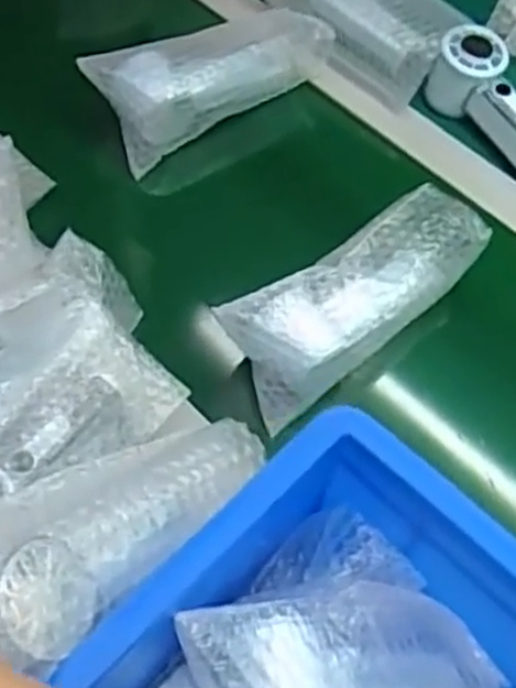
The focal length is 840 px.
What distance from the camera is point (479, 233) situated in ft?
2.05

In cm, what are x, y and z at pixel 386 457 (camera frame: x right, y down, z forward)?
(6.4, 5.6, 42.4)

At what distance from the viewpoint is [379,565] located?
18.04 inches

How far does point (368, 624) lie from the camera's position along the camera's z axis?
1.439 ft

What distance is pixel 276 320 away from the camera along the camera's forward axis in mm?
568

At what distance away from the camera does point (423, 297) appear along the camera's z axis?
0.62 m

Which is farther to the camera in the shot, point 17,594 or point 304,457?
point 304,457

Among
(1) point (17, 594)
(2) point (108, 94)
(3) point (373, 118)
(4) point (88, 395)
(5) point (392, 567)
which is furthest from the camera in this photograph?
(3) point (373, 118)

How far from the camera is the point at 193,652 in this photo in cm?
39.3

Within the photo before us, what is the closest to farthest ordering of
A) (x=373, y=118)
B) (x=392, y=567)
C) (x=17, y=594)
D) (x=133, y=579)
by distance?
1. (x=17, y=594)
2. (x=133, y=579)
3. (x=392, y=567)
4. (x=373, y=118)

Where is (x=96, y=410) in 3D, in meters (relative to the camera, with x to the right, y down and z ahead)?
(-0.106, 0.043, 0.543)

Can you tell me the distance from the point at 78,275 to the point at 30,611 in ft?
0.90

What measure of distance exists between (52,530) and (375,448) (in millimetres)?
163

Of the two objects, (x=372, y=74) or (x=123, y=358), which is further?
(x=372, y=74)

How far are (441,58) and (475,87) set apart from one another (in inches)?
1.48

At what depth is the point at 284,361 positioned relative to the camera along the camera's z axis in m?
0.57

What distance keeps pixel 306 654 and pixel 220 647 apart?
0.150 ft

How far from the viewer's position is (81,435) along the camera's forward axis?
53.6 cm

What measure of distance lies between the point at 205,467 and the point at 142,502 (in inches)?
1.73

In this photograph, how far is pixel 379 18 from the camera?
737mm

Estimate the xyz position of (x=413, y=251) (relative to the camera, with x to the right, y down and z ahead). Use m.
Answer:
(0.111, -0.066, 0.612)

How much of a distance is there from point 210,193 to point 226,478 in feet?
1.34
